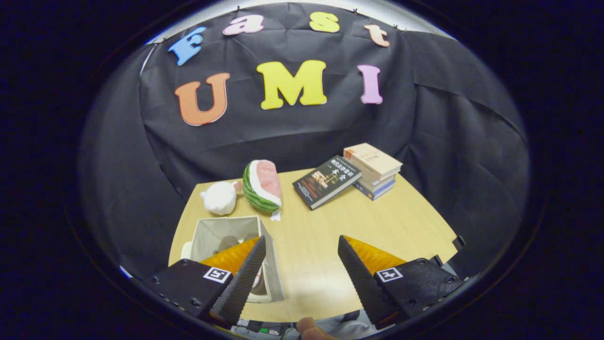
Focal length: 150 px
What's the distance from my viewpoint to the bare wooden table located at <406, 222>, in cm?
48.3 cm
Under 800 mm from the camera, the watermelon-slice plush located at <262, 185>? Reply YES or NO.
YES
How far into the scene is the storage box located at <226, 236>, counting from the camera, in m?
0.400 m
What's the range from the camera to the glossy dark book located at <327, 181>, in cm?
62.1 cm
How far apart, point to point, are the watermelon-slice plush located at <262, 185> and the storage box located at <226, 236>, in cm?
25.4 cm
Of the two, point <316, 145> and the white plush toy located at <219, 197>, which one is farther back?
point <316, 145>
